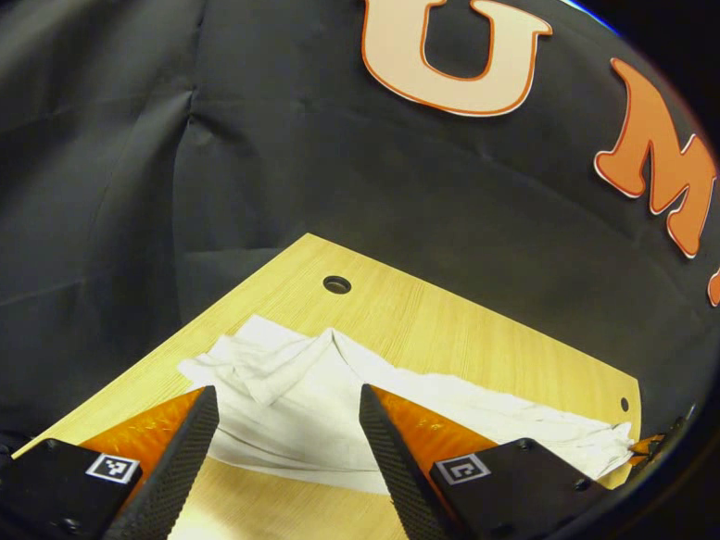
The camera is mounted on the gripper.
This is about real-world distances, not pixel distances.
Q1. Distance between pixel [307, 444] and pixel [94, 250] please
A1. 0.218 metres.

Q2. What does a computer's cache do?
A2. It keeps frequently used data close at hand so it can be accessed faster.

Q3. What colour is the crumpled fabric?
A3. The crumpled fabric is white.

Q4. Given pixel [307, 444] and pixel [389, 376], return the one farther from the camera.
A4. Pixel [389, 376].

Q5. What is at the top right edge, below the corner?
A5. It is a decorative letter M on the dark backdrop.

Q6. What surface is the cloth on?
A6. A light wooden tabletop.

